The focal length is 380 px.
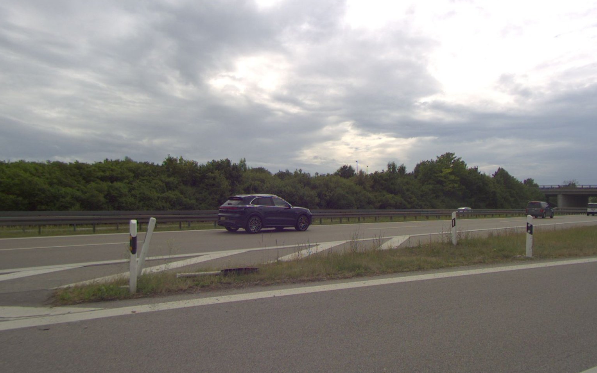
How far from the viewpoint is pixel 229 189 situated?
41.9 metres

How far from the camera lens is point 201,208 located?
15.0m

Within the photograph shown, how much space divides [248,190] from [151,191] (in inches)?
515

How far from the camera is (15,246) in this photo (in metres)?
10.1

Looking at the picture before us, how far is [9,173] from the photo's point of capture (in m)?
30.0

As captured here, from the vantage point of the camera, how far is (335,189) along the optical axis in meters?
55.2

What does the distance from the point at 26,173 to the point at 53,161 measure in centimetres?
505

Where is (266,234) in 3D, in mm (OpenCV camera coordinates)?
(-1256, 1792, 14950)

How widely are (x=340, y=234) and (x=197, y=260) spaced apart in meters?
7.58

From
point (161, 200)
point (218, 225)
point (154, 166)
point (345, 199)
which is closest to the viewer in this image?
point (218, 225)

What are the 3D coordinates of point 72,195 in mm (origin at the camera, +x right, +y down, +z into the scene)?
(-19215, 754, 31866)

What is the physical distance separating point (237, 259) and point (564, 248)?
9.34m

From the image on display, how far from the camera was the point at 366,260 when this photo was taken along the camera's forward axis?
846cm

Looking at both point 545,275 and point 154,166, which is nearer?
point 545,275

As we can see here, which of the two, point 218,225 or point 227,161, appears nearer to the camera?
point 218,225

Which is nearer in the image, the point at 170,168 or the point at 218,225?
the point at 218,225

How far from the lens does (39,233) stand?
14067 mm

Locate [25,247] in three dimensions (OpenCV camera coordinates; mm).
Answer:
(-7285, 1569, 9969)

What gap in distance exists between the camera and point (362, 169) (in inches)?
2715

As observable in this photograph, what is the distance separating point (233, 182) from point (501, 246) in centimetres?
3527

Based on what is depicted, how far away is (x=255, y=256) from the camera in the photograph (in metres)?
9.13

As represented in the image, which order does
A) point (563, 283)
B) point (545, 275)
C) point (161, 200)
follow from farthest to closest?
point (161, 200) → point (545, 275) → point (563, 283)

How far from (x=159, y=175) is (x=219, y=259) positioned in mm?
33522
